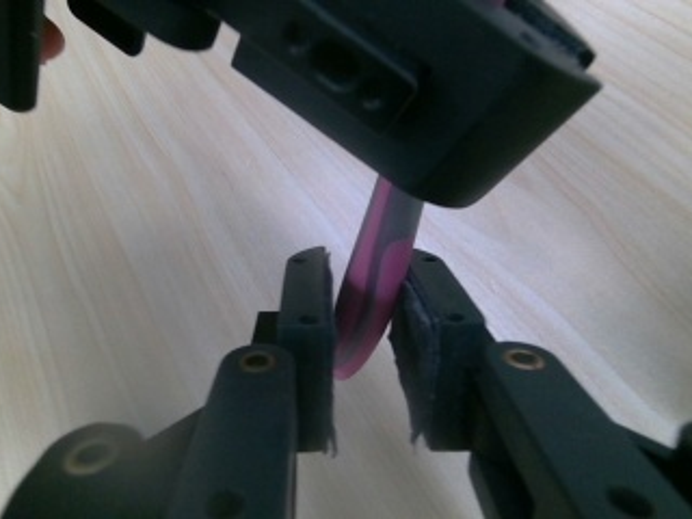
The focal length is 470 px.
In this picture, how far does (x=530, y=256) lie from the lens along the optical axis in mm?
174

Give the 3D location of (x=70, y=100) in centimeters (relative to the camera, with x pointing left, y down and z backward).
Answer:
(16.0, -9.2, -26.1)

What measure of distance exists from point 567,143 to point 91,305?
20.9 cm

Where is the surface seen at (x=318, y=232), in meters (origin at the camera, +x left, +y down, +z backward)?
(0.011, -0.011, -0.194)

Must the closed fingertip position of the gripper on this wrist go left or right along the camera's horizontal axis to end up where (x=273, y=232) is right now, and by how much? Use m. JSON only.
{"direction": "left", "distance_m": 0.033}

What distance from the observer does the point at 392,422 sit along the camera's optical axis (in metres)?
0.157

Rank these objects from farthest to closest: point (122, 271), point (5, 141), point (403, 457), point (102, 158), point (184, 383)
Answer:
point (5, 141) > point (102, 158) > point (122, 271) > point (184, 383) > point (403, 457)

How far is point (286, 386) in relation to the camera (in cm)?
6.2

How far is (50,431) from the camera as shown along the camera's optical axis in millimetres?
175

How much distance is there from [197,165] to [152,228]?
3.7 cm

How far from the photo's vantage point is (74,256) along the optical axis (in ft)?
0.692

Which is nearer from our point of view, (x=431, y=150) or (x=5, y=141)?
(x=431, y=150)

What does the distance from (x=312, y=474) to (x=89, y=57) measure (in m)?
0.271

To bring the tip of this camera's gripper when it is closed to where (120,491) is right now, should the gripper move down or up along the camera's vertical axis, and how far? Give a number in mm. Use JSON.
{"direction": "down", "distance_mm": 17}

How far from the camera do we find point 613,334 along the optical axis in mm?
157

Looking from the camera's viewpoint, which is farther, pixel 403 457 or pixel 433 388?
pixel 403 457

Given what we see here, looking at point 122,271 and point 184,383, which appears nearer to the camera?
point 184,383

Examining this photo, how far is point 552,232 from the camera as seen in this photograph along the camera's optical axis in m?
0.176

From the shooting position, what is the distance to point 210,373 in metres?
0.175

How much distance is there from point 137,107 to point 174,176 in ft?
0.193

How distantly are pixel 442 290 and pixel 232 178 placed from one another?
15.6cm

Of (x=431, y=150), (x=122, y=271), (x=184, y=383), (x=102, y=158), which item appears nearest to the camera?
(x=431, y=150)

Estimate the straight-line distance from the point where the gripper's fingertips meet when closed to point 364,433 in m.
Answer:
0.067

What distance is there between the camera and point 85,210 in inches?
8.74

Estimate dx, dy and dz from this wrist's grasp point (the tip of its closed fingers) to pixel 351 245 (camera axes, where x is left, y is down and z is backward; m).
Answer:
(0.000, -0.014, -0.076)

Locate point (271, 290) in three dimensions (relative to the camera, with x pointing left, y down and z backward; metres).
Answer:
(0.030, 0.013, -0.186)

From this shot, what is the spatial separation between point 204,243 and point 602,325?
15.5 cm
